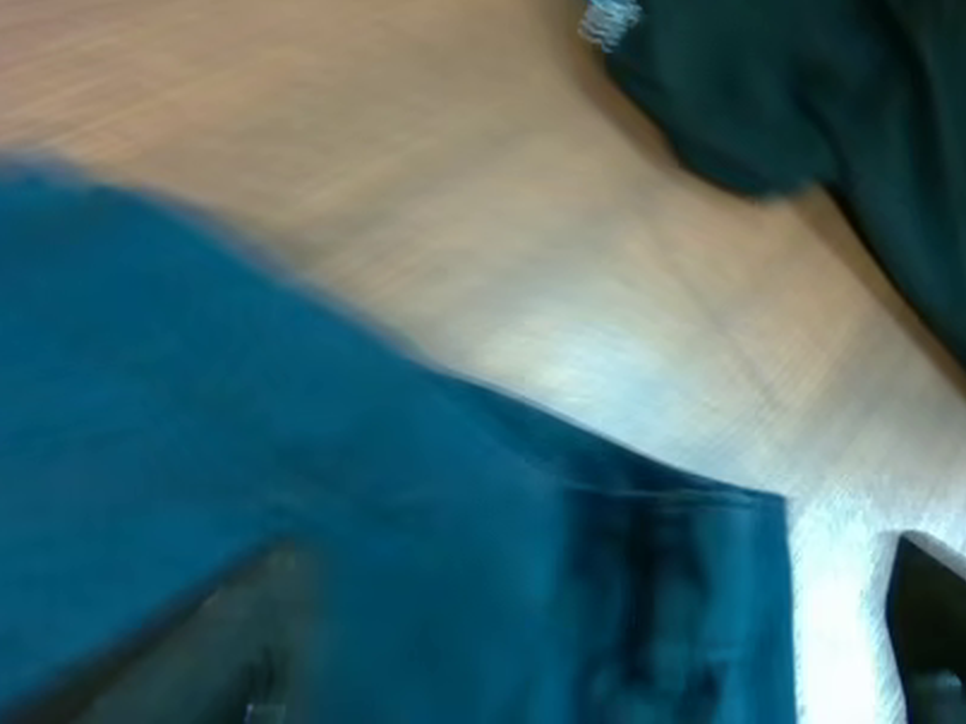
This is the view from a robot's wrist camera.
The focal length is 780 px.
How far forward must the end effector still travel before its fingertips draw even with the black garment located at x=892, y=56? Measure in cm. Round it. Roughly 34 cm
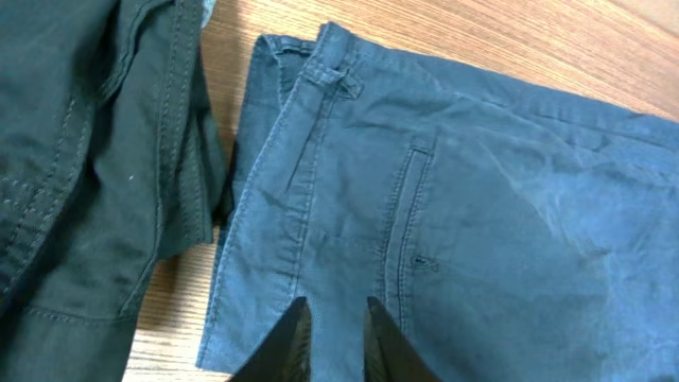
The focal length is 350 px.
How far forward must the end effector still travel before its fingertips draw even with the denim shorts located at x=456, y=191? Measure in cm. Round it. Roughly 16 cm
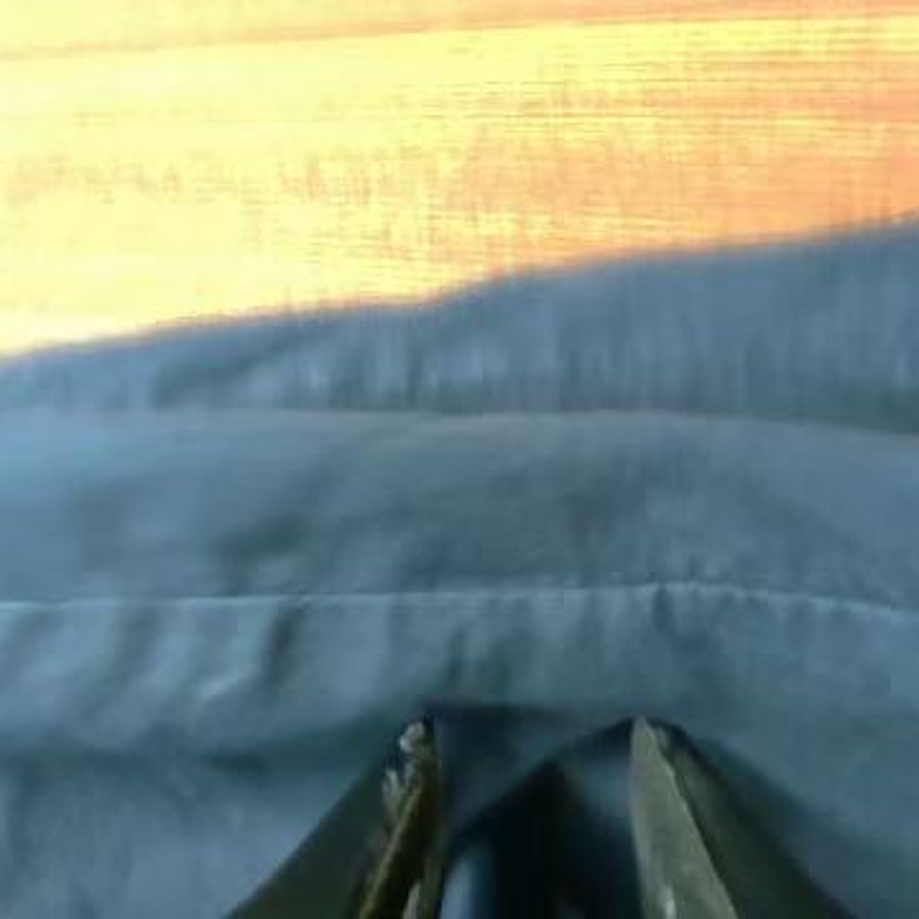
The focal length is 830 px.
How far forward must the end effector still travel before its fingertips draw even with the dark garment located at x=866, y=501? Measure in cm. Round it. Roughly 3 cm
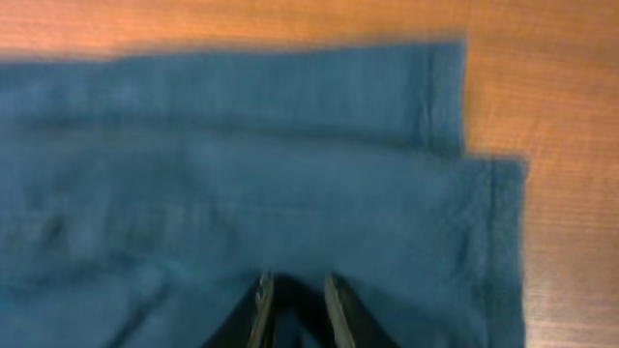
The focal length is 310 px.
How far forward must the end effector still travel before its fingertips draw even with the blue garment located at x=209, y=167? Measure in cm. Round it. Roughly 3 cm
